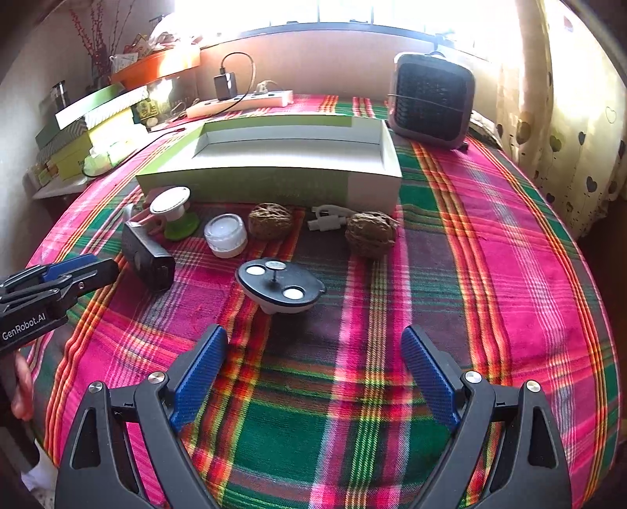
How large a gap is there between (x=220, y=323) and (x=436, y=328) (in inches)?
4.74

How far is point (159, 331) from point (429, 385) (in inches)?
5.68

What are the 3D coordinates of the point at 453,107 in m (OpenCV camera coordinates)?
(0.180, -0.198, 0.221)

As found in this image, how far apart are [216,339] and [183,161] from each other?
0.821 feet

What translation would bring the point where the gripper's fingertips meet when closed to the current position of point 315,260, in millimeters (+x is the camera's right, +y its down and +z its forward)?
(1, -38, 24)

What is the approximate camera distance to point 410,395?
0.316 feet

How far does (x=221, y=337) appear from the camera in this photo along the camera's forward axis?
0.107 m

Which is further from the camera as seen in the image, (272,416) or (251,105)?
(251,105)

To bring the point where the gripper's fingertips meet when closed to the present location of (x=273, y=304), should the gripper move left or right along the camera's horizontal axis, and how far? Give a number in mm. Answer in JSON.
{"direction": "left", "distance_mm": 18}

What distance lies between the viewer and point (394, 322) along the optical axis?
0.403 feet

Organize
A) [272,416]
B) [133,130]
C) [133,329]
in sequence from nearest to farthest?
[272,416] → [133,329] → [133,130]

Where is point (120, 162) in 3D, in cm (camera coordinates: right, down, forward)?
(-35.7, -18.7, 31.5)

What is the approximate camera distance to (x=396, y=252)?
0.156 m

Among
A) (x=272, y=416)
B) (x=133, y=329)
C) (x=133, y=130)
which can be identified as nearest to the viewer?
(x=272, y=416)

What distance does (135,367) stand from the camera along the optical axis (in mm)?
104

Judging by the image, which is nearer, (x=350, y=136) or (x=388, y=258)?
(x=388, y=258)

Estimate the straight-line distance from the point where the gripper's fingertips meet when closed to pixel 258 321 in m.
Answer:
0.031

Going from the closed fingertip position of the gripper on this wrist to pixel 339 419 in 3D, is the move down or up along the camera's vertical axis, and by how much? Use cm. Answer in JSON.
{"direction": "down", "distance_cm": 3.5}

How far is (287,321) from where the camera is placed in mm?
126

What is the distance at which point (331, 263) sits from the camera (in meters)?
0.151

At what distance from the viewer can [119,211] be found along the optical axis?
210 millimetres

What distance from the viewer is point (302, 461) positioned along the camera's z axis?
0.258 feet

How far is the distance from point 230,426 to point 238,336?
0.048 m

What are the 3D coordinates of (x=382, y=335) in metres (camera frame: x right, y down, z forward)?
(0.037, 0.038, 0.119)

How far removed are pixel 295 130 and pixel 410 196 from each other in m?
0.170

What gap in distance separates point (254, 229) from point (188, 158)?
7.77 inches

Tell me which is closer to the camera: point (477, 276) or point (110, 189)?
point (477, 276)
